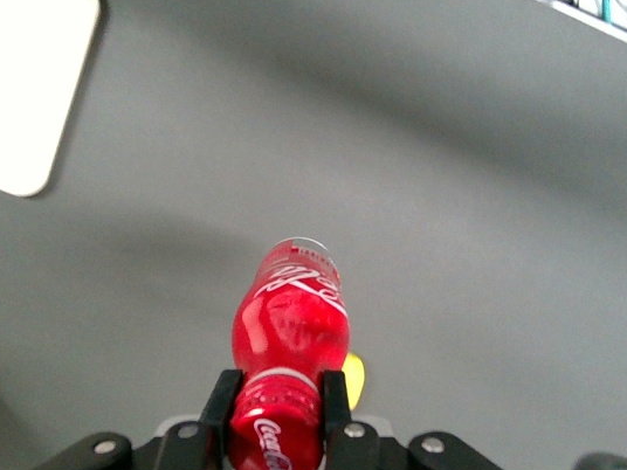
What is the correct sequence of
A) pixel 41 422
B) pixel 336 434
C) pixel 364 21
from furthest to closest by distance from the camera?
pixel 41 422 → pixel 364 21 → pixel 336 434

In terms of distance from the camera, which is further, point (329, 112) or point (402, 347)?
point (402, 347)

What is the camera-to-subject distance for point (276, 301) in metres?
0.16

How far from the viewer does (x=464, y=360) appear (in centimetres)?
59.9

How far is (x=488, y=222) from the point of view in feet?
1.88

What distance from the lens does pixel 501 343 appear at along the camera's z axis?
59.8 cm

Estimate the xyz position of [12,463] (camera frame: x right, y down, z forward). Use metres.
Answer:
(-0.407, 0.309, 0.590)

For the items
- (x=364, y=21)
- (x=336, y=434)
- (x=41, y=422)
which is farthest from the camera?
(x=41, y=422)

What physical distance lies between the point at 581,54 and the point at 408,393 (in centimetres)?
47.7

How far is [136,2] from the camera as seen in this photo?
517 mm

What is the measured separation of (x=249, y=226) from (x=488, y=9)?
0.39 metres

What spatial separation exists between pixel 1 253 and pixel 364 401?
1.643 feet

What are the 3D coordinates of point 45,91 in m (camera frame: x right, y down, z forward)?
(-0.317, -0.169, 0.523)

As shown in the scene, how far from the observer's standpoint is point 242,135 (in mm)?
544

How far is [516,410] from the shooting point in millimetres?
614

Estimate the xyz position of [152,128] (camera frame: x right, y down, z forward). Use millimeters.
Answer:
(-193, -128, 537)

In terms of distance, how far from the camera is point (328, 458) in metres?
0.10

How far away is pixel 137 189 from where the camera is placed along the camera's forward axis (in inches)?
21.53

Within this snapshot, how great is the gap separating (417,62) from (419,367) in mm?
387

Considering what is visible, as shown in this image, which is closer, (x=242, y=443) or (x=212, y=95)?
(x=242, y=443)

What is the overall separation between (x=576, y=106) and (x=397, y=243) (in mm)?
275

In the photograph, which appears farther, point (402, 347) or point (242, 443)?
point (402, 347)

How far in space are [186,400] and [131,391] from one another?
0.240 ft
